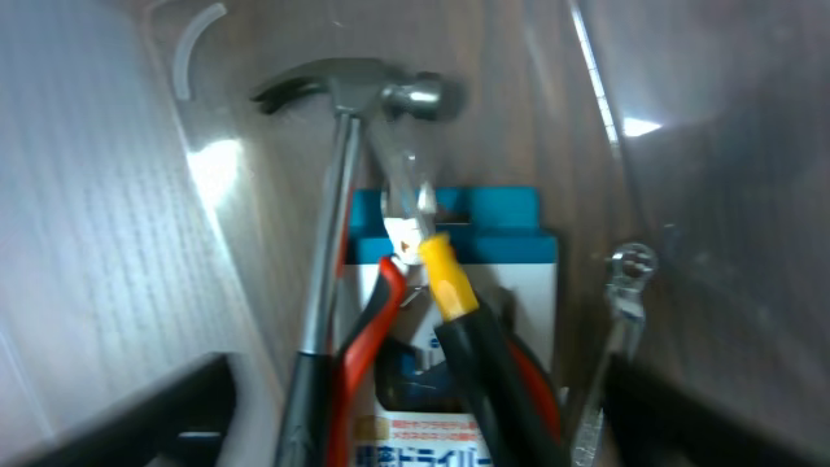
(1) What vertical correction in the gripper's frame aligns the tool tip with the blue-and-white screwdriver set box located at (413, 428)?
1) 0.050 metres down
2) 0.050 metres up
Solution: 1) 0.050 metres down
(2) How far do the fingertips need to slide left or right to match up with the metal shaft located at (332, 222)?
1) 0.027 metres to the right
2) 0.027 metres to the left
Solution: 2) 0.027 metres to the left
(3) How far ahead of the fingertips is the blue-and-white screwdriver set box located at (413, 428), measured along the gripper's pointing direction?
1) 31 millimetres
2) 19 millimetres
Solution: 1) 31 millimetres
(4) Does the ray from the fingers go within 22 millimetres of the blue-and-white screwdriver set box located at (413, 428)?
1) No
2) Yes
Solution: 1) No
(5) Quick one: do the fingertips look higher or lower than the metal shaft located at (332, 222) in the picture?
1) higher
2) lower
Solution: 2) lower
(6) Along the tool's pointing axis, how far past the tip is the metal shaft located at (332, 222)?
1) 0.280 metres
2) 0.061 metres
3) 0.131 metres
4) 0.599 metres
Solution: 2) 0.061 metres
